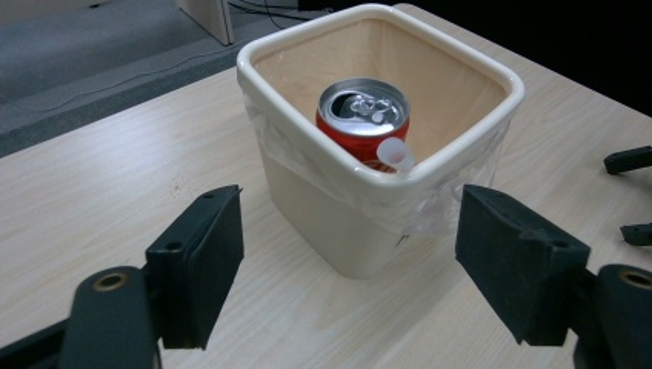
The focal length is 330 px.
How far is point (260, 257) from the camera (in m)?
0.302
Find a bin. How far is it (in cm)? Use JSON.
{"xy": [354, 208], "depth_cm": 20.1}
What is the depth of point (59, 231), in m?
0.310
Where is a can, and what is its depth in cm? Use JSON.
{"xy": [363, 108], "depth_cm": 19.8}
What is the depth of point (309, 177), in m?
0.214
